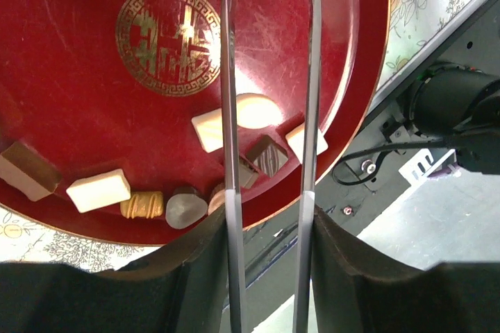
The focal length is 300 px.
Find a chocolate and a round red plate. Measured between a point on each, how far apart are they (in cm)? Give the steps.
Chocolate: pixel (19, 166), depth ≈ 18.5 cm
Round red plate: pixel (98, 69), depth ≈ 19.2 cm
Difference in the image plane ≈ 7.8 cm
Depth difference = 19.2 - 18.5 = 0.7 cm
Straight-line distance = √(difference in the image plane² + depth difference²) = √(7.8² + 0.7²) = 7.8 cm
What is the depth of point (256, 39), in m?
0.21
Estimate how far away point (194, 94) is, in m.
0.22
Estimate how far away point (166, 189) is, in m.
0.24
